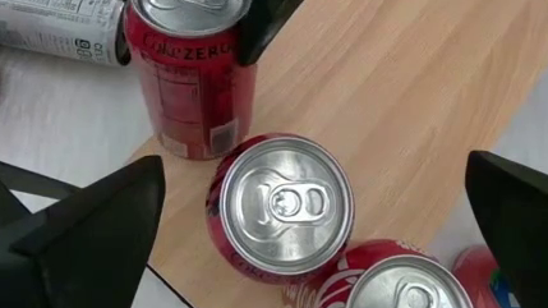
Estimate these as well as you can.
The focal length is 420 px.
### When passing the white can seen at x=38, y=14 over to the Coca-Cola can seen at x=280, y=193, does the object travel rightward in the photo?
yes

### After a horizontal flip of the picture, which one should I tell a viewer is the rightmost, the white can seen at x=38, y=14 or the Coca-Cola can seen at x=280, y=193?
the white can

### Does the Coca-Cola can seen at x=280, y=193 fall short of being as close to the camera as the white can seen at x=38, y=14?
no

### If a loop walks image rows from top to bottom, which of the Coca-Cola can seen at x=280, y=193 or the white can seen at x=38, y=14 does it hit last?
the Coca-Cola can

### In a NumPy image array indexed as img[row, col] with row 0 at the top, is the row index of the Coca-Cola can seen at x=280, y=193 smaller than that of the white can seen at x=38, y=14?
no

